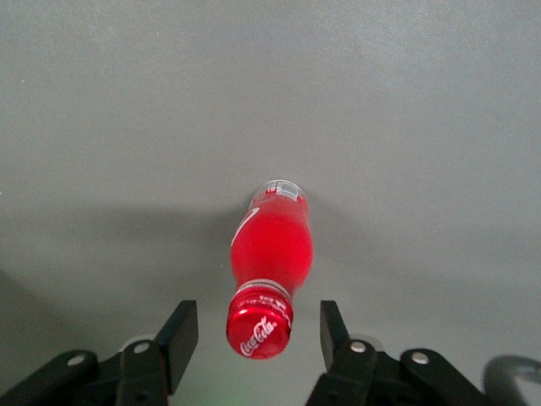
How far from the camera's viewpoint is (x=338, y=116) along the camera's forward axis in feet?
0.931

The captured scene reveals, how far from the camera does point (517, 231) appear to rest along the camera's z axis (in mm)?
307

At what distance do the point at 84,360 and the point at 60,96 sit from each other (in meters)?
0.268

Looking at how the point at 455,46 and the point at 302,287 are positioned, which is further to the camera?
the point at 302,287

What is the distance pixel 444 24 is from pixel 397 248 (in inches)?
7.77

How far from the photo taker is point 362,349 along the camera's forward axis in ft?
0.329

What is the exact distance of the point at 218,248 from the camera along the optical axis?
0.319m

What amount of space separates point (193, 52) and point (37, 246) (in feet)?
0.808

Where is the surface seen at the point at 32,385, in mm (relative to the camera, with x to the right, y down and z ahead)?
(-66, 49, 88)

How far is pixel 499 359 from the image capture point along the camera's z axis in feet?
1.130

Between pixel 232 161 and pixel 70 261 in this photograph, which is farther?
pixel 70 261

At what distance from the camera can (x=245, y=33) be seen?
26.8 cm

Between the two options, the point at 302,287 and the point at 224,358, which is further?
the point at 224,358

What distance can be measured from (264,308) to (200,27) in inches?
9.33

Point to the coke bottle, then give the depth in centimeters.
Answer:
[270, 259], 17.4 centimeters

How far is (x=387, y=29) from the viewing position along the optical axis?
265 mm

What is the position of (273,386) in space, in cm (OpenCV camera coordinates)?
(-0.1, 20.5, 36.1)

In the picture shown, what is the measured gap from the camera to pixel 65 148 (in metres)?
0.297
